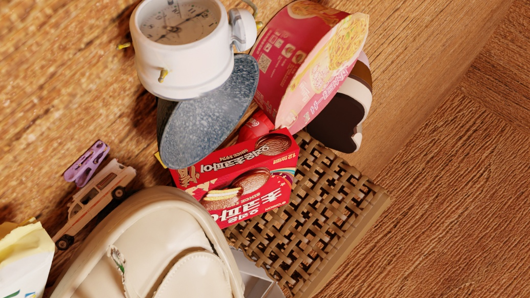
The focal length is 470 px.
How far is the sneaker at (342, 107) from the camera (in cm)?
88.3
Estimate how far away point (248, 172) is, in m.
0.589
